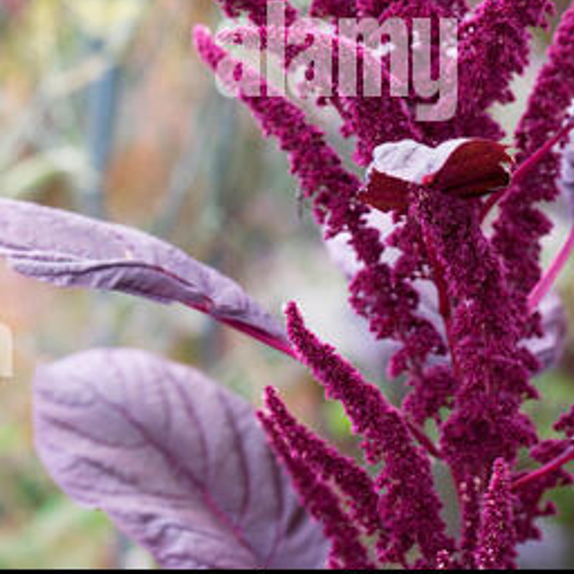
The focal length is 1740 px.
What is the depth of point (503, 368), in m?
0.627
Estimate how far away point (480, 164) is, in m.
0.569
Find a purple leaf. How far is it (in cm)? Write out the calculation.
Location: (171, 463)
Edges: (39, 373), (321, 566)
Apparent size = sqrt((321 - 39)**2 + (566 - 373)**2) = 342 px
Physical size ~ 14.5 cm
Depth = focal length * physical size / apparent size = 1740 * 14.5 / 342 = 73.8 cm
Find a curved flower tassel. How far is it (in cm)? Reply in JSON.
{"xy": [552, 117], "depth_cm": 65.8}
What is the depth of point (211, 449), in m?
0.749
